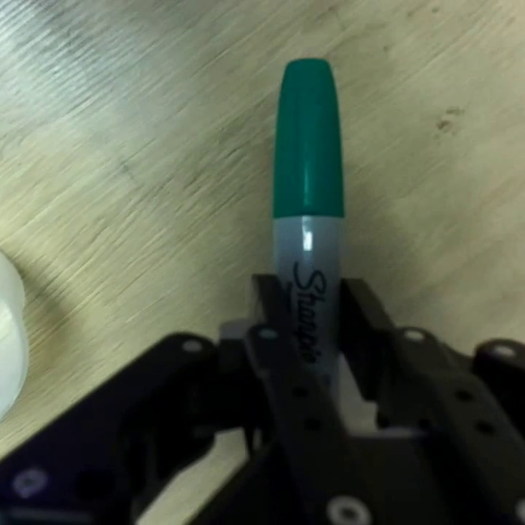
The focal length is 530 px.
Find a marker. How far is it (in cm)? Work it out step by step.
Position in the image: (306, 162)
Edges: (274, 230), (341, 230)
Apparent size = 341 - 274 = 67 px
Physical size ≈ 2.0 cm
Depth = focal length * physical size / apparent size = 530 * 2.0 / 67 = 15.8 cm
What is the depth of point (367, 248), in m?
0.35
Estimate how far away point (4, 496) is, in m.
0.08
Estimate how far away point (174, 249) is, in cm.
33.8
